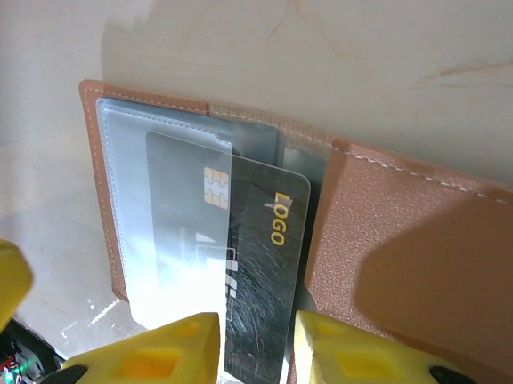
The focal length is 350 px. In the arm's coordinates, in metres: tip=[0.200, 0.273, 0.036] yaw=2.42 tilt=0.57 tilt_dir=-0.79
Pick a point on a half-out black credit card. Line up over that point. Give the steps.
Half-out black credit card: at (258, 285)
Where the gripper would land: (284, 298)
Error right in the picture ≈ -0.009 m
Error up in the picture ≈ 0.000 m
Picture right, in the arm's axes = (cos(yaw), sin(yaw)) = (cos(2.42), sin(2.42)) = (-0.751, 0.661)
Picture up, in the arm's axes = (-sin(yaw), cos(yaw)) = (-0.661, -0.751)
Move = error right · picture right + error up · picture up = -0.009 · (-0.751, 0.661) + 0.000 · (-0.661, -0.751) = (0.007, -0.006) m
Target = tip + move = (0.200, 0.273) + (0.007, -0.006) = (0.207, 0.267) m
Distance to move = √(0.007² + (-0.006)²) = 0.009 m
Already lined up (within 0.02 m)? 0.009 < 0.02, so yes
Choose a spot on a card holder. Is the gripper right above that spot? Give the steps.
Card holder: at (415, 258)
Where the gripper would land: (284, 298)
Error right in the picture ≈ 0.032 m
Error up in the picture ≈ 0.026 m
Picture right, in the arm's axes = (cos(yaw), sin(yaw)) = (cos(2.42), sin(2.42)) = (-0.751, 0.661)
Picture up, in the arm's axes = (-sin(yaw), cos(yaw)) = (-0.661, -0.751)
Move = error right · picture right + error up · picture up = 0.032 · (-0.751, 0.661) + 0.026 · (-0.661, -0.751) = (-0.041, 0.002) m
Target = tip + move = (0.200, 0.273) + (-0.041, 0.002) = (0.159, 0.275) m
Distance to move = √((-0.041)² + 0.002²) = 0.041 m
Lined up (within 0.02 m)? 0.041 ≥ 0.02, so no
